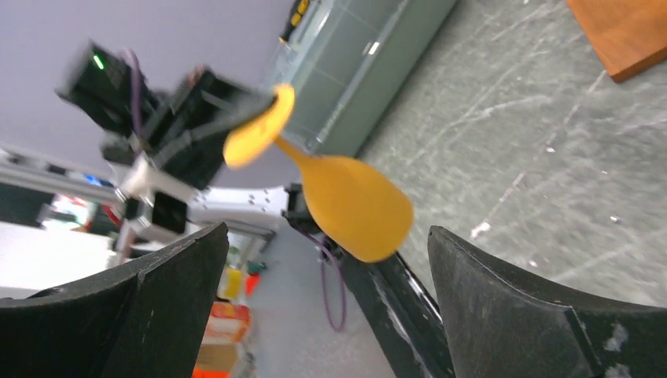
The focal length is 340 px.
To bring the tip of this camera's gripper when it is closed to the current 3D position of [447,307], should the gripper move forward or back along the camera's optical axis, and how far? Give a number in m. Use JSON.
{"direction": "back", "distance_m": 0.028}

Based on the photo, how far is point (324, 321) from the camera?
0.684 meters

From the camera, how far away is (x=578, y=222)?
1.228 ft

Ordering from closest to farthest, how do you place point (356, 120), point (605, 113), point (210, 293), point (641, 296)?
point (210, 293) → point (641, 296) → point (605, 113) → point (356, 120)

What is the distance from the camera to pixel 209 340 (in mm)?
887

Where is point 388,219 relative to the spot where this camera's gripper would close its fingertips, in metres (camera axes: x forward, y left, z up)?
(0.162, -0.051, -0.010)

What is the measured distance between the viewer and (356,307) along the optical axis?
2.032ft

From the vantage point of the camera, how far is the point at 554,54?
0.455 metres

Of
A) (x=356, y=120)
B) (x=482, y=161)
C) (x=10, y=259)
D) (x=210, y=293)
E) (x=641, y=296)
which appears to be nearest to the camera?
(x=210, y=293)

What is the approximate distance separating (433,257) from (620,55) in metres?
0.397

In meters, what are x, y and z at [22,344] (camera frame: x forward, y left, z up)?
(0.054, 0.051, -0.025)

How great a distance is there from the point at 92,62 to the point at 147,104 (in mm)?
59

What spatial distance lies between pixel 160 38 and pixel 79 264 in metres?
2.999

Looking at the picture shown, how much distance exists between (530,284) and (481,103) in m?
0.504

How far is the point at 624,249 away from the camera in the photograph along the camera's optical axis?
0.335m

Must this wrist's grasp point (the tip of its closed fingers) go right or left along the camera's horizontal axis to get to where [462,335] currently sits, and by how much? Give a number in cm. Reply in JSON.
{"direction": "right", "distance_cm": 4.4}

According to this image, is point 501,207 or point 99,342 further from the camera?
point 501,207

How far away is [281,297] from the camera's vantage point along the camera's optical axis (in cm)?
85.1

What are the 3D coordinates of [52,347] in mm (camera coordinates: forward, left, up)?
(59, 50, -28)

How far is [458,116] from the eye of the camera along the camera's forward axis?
0.559 meters

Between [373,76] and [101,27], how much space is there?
21.26 inches

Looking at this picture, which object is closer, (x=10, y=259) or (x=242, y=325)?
(x=242, y=325)

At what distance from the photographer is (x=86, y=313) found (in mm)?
67

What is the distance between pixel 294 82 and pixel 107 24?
0.394 metres

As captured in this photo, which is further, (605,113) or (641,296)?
(605,113)

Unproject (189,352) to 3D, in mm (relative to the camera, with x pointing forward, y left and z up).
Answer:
(112, 50, -55)

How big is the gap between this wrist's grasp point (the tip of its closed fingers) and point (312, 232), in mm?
489
